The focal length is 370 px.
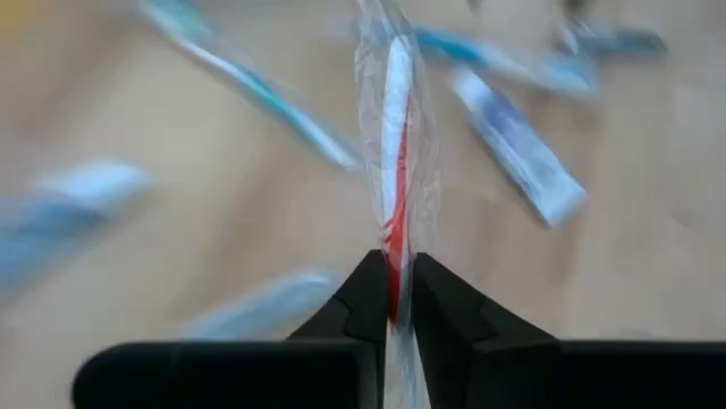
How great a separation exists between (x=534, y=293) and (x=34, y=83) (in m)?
0.306

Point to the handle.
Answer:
[394,256]

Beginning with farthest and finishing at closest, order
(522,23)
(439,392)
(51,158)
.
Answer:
(522,23)
(51,158)
(439,392)

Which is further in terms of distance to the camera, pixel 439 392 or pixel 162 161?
pixel 162 161

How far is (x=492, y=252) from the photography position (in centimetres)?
20.7

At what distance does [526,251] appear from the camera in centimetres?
20.9

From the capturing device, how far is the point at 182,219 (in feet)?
0.632

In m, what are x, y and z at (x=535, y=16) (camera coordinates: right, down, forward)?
(0.125, -0.141, 0.268)

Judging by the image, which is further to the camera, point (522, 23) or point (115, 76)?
point (522, 23)

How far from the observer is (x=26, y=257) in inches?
6.80

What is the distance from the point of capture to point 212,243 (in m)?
0.191

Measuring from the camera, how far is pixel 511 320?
6.5cm

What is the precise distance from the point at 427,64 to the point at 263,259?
0.162 m

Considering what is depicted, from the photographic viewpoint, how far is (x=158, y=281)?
182 millimetres

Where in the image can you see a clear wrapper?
(391,136)

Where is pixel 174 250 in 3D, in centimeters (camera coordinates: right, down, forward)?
(-9.9, 2.2, 18.7)

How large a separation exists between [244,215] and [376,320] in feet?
0.486

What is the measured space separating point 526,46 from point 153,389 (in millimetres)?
291

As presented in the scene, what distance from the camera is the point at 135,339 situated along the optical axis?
0.173 metres
